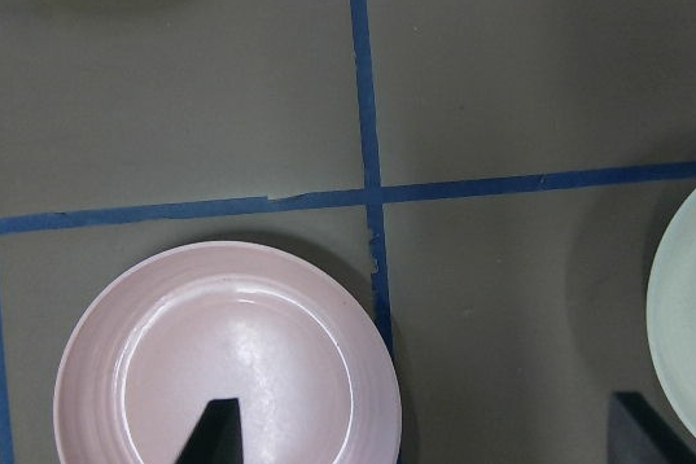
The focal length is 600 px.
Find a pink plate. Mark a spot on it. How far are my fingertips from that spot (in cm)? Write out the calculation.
Where the fingertips would meet: pixel (420, 409), depth ≈ 16.0 cm
Pink plate: pixel (210, 320), depth ≈ 37.1 cm
Ahead = object depth - fingertip depth = 37.1 - 16.0 = 21.1 cm
Right of the fingertips ≈ -11.3 cm
Down from the fingertips ≈ 2.1 cm
Distance = sqrt(ahead^2 + right^2 + down^2) = sqrt(21.1^2 + (-11.3)^2 + 2.1^2) = 24.0 cm
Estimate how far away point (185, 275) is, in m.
0.360
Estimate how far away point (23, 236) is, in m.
0.376
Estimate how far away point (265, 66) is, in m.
0.366
